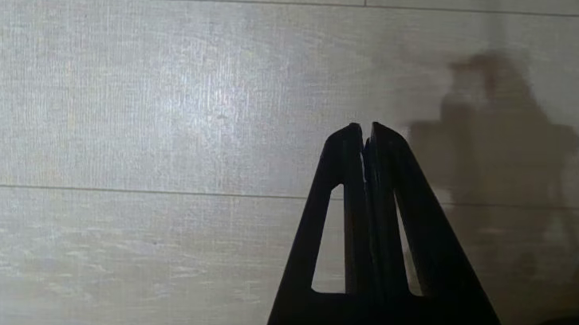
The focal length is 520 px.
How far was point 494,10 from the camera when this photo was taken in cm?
49.7

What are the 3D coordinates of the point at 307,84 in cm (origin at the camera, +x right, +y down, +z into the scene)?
(1.9, -7.8, 51.9)

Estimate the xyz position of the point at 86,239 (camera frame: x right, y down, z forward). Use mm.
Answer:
(-210, 80, 555)

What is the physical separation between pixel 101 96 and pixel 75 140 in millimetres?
53

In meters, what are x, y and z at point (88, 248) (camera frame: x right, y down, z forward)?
(-0.208, 0.090, 0.556)

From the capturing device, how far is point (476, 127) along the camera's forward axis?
20.22 inches

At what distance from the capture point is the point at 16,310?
57.2 centimetres

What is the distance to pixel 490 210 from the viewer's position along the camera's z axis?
52.4 cm

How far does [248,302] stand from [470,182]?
0.26 m

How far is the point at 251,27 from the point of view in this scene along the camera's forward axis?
0.52 m

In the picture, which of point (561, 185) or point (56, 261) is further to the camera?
point (56, 261)

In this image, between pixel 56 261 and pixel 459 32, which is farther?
pixel 56 261

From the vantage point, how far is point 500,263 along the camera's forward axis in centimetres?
53.0

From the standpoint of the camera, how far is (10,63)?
536mm

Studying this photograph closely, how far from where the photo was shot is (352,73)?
515 millimetres

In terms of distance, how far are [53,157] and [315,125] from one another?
0.885ft

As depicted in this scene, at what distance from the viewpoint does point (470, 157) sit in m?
0.52

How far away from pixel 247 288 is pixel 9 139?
28.7 cm

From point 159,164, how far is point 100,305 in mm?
167

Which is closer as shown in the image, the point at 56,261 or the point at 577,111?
the point at 577,111

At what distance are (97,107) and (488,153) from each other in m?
0.40
